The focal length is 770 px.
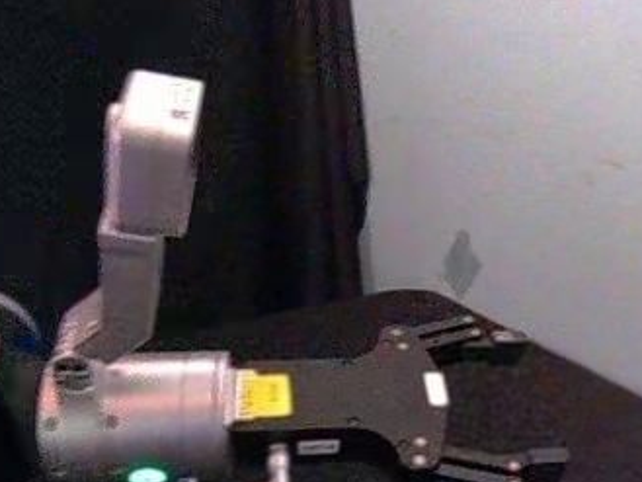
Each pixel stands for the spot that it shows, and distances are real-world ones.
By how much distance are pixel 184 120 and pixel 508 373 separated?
478mm

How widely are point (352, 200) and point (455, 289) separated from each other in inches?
8.57

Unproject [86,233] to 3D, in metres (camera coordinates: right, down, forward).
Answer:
(-0.268, -0.007, 0.946)

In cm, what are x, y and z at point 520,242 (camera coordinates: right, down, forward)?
(19.0, 0.1, 72.1)

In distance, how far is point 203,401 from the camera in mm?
332

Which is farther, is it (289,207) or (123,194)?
(289,207)

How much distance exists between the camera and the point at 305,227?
3.225 feet

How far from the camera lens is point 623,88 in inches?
22.61

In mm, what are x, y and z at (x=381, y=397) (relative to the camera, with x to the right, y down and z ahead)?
(27, 71, 344)

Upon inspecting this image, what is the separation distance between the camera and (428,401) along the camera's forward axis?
0.342m

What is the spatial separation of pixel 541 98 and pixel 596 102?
0.067 meters

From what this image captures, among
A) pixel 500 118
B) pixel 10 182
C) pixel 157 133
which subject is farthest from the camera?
pixel 10 182

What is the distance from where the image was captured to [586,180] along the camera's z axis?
0.627 meters

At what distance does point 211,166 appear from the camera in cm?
98.3

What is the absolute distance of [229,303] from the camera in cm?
103.2

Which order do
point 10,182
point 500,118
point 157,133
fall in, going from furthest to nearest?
point 10,182 → point 500,118 → point 157,133

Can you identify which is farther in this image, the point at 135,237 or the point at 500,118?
the point at 500,118

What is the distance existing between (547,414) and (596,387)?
62mm

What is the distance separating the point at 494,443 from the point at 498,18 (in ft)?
1.267

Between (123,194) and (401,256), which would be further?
(401,256)

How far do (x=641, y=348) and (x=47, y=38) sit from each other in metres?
0.689

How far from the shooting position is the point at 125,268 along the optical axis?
279 millimetres

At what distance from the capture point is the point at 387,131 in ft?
3.027
